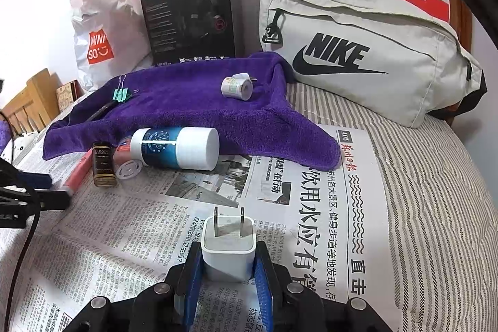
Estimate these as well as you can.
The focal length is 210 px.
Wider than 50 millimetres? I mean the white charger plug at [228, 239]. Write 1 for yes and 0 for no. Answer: 0
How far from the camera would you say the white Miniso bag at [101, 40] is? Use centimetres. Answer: 31.0 centimetres
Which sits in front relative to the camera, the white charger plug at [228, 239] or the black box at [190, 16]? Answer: The white charger plug
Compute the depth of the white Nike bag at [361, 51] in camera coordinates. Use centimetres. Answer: 18.8 centimetres
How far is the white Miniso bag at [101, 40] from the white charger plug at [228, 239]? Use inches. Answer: 19.9 inches
